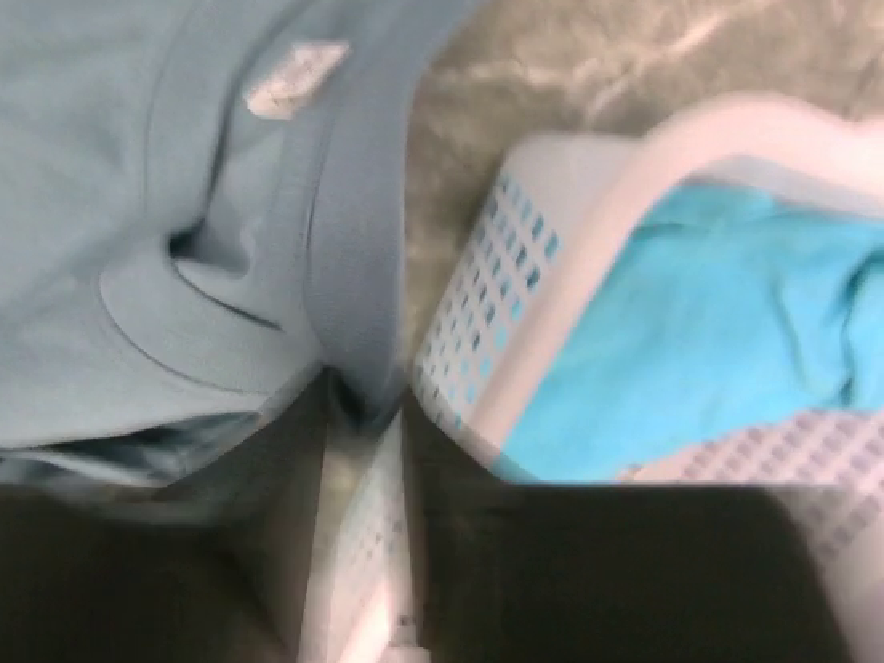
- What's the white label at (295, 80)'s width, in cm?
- 1.3 centimetres
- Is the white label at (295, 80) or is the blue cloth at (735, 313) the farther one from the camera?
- the blue cloth
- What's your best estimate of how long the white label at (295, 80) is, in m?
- 0.031 metres
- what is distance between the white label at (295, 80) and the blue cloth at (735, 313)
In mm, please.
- 199 millimetres
